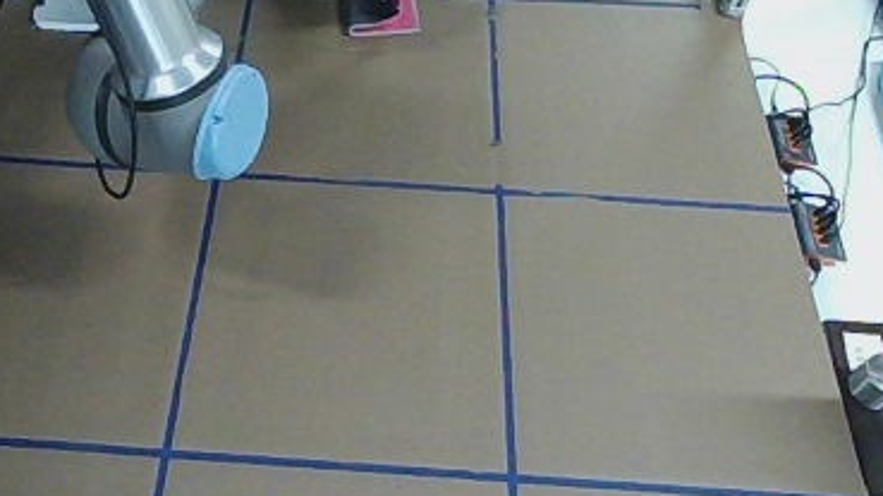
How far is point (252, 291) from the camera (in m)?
1.15
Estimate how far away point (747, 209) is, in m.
1.22
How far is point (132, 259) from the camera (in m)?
1.17
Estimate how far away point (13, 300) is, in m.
1.14
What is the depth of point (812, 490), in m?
1.00
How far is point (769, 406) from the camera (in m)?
1.06
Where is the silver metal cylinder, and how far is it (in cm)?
(881, 379), 108.3 cm
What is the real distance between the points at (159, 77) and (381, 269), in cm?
45.6
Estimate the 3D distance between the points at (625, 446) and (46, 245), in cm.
77.5
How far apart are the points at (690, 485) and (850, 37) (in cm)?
97.0
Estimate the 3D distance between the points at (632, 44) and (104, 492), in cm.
101.8
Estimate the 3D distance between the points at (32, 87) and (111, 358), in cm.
48.4
